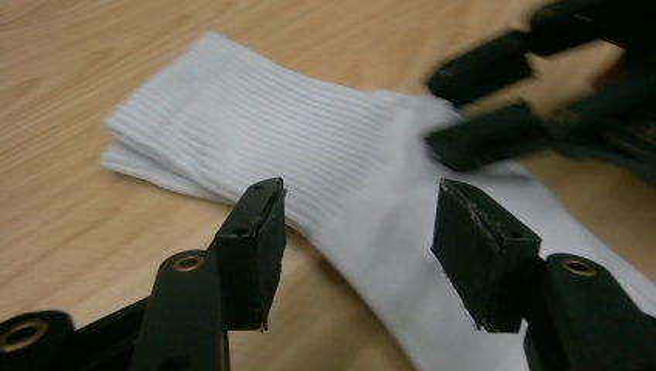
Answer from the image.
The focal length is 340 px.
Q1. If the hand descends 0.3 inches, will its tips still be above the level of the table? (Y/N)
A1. Y

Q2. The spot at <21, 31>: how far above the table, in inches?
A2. 0.0

